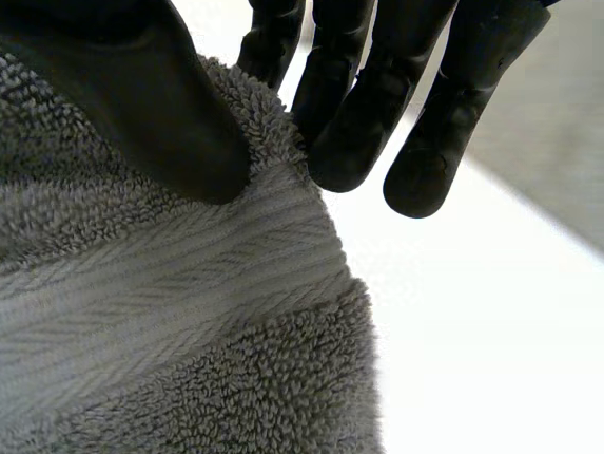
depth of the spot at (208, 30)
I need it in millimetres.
721 millimetres
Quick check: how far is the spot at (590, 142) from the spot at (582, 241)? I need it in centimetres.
14.2 centimetres
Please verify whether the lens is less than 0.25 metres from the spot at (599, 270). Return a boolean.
false
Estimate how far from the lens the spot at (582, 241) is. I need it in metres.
0.614 metres
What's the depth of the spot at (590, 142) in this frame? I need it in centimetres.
59.8 centimetres
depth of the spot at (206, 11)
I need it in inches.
30.7 inches
